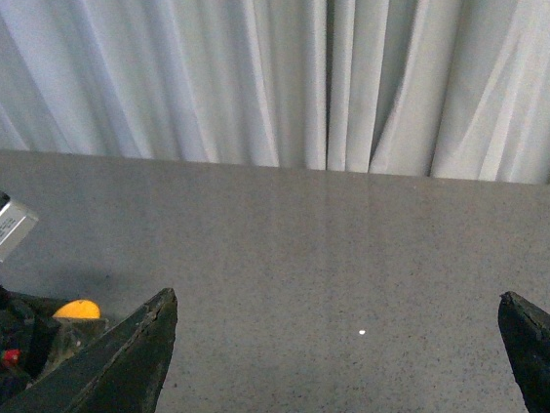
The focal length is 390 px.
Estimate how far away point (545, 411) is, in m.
0.08
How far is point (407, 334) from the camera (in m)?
0.38
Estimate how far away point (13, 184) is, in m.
0.68
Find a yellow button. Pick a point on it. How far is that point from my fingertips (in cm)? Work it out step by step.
Where the fingertips would meet: at (337, 302), depth ≈ 10.0 cm
Yellow button: at (82, 308), depth ≈ 32.6 cm
Forward = object depth - fingertip depth = 32.6 - 10.0 = 22.6 cm
Right of the fingertips ≈ -19.8 cm
Down from the fingertips ≈ 5.7 cm
Distance = sqrt(forward^2 + right^2 + down^2) = sqrt(22.6^2 + (-19.8)^2 + 5.7^2) = 30.6 cm
